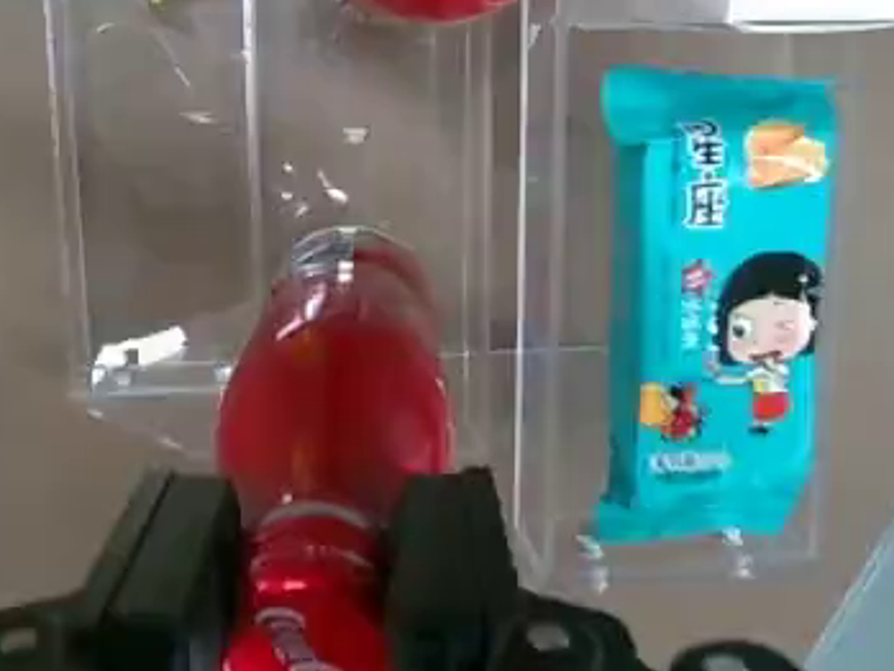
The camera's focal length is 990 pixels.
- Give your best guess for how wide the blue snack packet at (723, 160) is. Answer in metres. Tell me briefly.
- The estimated width of the blue snack packet at (723, 160) is 0.049 m.
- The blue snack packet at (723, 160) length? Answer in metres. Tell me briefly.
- A ruler laid along the blue snack packet at (723, 160) would read about 0.116 m.
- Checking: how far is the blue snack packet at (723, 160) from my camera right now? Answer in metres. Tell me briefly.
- The camera is separated from the blue snack packet at (723, 160) by 0.230 m.
